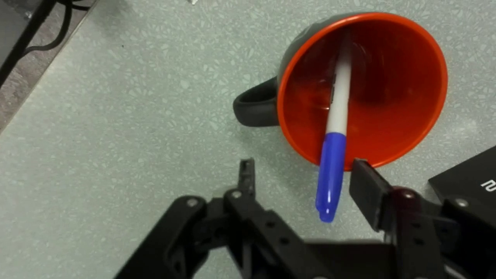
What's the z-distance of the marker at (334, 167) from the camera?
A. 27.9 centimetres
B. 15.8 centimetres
B.
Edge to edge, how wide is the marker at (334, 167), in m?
0.012 metres
